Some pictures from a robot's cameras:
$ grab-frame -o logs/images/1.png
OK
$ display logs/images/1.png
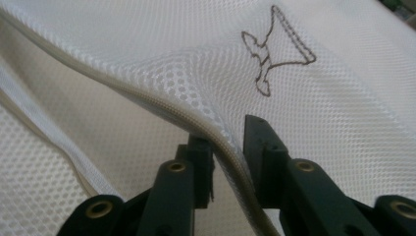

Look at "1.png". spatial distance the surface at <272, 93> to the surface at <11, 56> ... 8.0 inches.
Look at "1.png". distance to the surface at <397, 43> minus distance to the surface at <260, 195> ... 8.4 inches.
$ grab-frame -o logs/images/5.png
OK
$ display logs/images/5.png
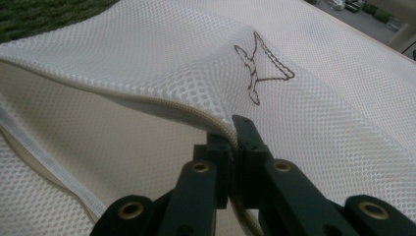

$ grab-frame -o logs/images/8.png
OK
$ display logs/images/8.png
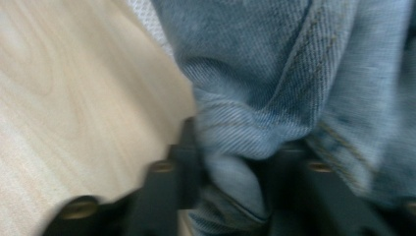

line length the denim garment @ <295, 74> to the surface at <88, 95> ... 4.4 inches.
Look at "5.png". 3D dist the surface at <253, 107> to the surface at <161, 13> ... 5.7 inches.
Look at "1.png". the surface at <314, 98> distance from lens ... 8.4 inches.
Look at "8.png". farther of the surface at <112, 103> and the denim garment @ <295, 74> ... The surface at <112, 103>.
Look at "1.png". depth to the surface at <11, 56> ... 5.6 inches.
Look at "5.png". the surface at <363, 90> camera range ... 10.9 inches.
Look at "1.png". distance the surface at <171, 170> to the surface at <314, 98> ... 7.6 inches.
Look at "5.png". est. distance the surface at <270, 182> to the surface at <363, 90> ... 11.3 inches.
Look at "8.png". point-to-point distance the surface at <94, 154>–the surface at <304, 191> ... 4.2 inches.
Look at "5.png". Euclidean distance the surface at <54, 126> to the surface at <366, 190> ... 10.4 inches.
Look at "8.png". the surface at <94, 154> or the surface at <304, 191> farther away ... The surface at <94, 154>.
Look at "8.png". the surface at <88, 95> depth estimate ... 4.9 inches.
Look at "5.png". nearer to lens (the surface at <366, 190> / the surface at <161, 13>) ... The surface at <366, 190>.
